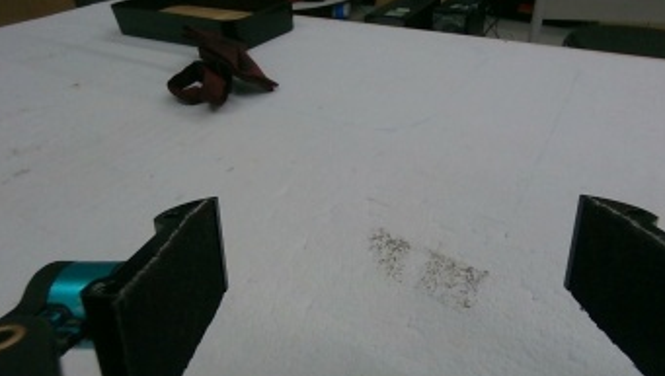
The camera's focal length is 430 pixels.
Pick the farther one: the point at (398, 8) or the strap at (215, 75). point at (398, 8)
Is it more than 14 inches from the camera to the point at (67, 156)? No.
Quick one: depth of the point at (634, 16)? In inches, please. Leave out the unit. 61.4
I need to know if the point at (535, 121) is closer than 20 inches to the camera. Yes.
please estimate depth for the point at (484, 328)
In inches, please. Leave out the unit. 5.8
